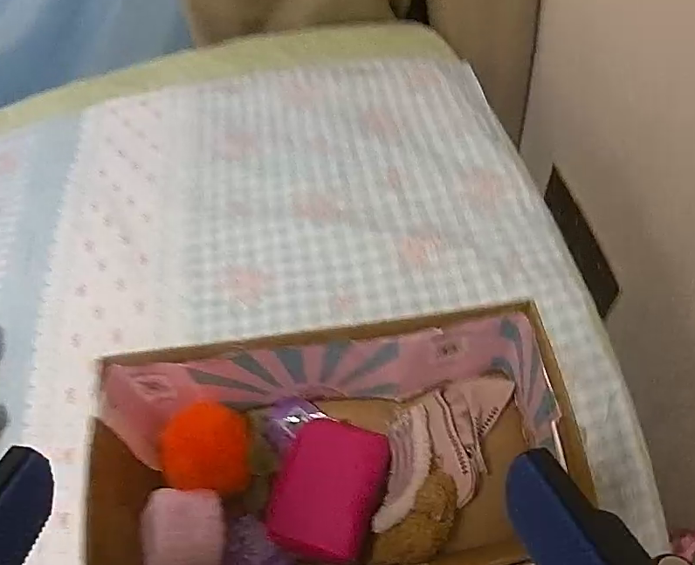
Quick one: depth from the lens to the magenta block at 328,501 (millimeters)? About 343 mm
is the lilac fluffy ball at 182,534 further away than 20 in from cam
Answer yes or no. No
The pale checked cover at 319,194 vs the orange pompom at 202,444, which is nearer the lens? The orange pompom
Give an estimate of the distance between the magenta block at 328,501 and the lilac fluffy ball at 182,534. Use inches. About 4.0 in
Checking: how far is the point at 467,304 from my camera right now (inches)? About 18.8 in
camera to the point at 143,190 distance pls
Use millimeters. About 593 mm
